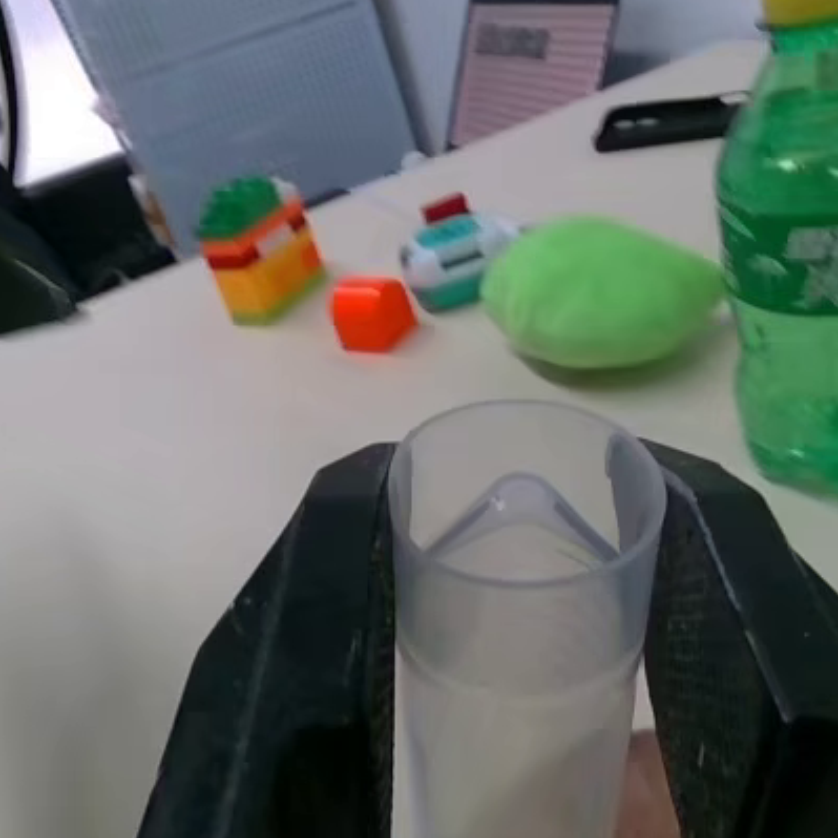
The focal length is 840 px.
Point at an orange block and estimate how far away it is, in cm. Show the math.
Pixel: (372, 307)
Opposite edges: (332, 315), (414, 315)
Size in the image = 414 − 332 = 82 px
Actual size ≈ 4.7 cm
Depth = focal length × actual size / size in the image = 840 × 4.7 / 82 = 48.1 cm
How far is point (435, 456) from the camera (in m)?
0.097
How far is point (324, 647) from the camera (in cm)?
6.2
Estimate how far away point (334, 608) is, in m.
0.066
